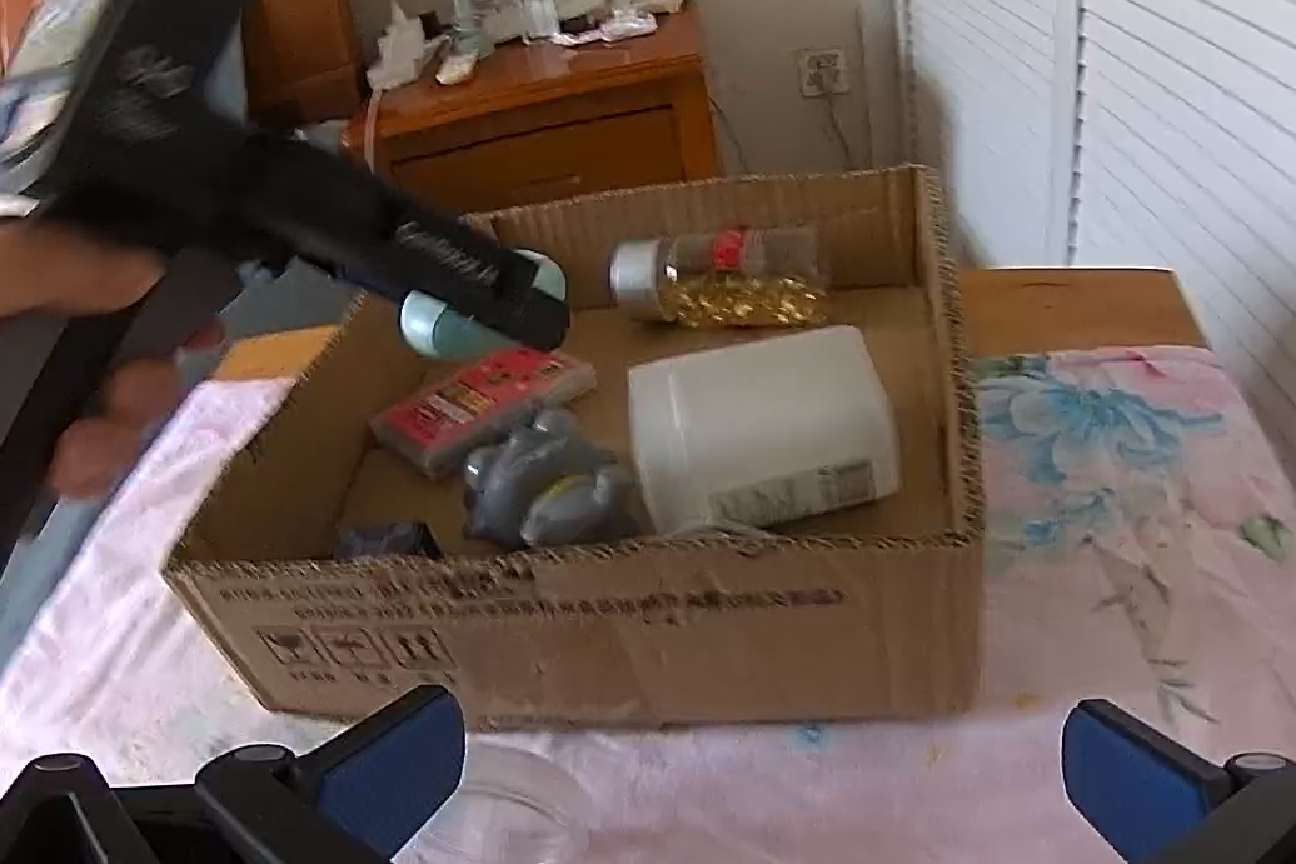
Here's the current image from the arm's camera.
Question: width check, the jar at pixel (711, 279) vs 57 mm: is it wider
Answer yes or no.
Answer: No.

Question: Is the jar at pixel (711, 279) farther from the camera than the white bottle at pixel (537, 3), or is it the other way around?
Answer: The white bottle.

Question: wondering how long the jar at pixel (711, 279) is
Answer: 99 mm.

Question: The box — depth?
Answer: 240 mm.

